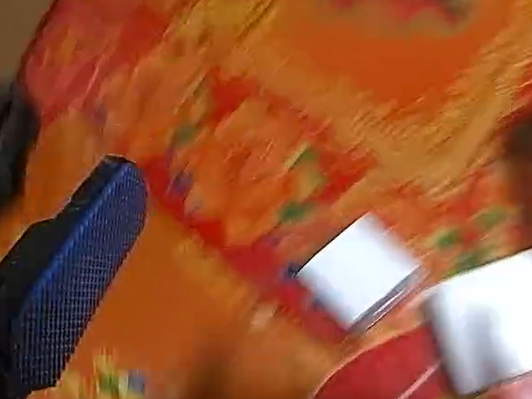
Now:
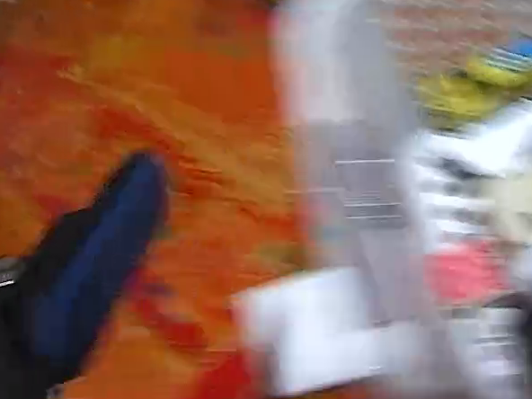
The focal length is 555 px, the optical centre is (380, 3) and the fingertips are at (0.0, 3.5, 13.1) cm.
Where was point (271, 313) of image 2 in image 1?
[472, 309]
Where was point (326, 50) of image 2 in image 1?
out of view
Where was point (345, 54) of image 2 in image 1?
out of view
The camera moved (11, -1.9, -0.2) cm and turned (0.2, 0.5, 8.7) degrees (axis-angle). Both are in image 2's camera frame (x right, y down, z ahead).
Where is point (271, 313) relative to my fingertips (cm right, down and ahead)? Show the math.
Same point in image 1: (472, 309)
Lens distortion: too large to triangulate
Estimated depth ≈ 23.9 cm
Right of the camera ≈ -5.4 cm
Down from the camera ≈ 15.3 cm
Offset = (right, down, depth) - fingertips = (-5.4, 15.3, 23.9) - (0.0, 3.5, 13.1) = (-5.4, 11.8, 10.8) cm
Between the fingers? no
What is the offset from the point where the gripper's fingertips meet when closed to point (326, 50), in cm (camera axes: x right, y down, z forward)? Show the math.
Same point in image 1: out of view, so can't triangulate
Estimated depth ≈ 21.5 cm
Right of the camera = (x - centre x) * depth / focal length = (326 - 380) * 21.5 / 555 = -2.1 cm
Down from the camera = (y - centre y) * depth / focal length = (50 - 3) * 21.5 / 555 = 1.8 cm
Offset = (right, down, depth) - fingertips = (-2.1, 1.8, 21.5) - (0.0, 3.5, 13.1) = (-2.1, -1.7, 8.4) cm
Between the fingers? no
